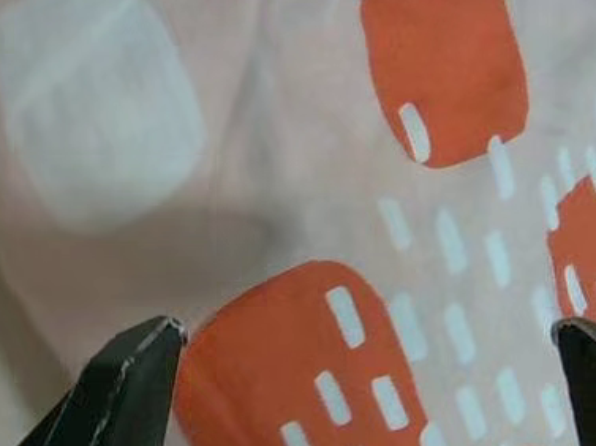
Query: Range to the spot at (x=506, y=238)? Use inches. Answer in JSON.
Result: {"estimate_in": 6.9}
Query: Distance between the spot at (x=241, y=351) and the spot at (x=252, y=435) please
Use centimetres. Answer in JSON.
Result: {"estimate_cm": 2.1}
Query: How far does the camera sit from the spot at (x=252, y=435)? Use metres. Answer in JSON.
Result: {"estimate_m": 0.156}
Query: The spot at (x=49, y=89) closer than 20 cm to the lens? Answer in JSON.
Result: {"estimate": true}
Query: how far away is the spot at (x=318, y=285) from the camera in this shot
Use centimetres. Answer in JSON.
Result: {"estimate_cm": 15.9}
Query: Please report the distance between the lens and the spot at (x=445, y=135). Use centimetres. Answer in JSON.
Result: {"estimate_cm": 16.7}
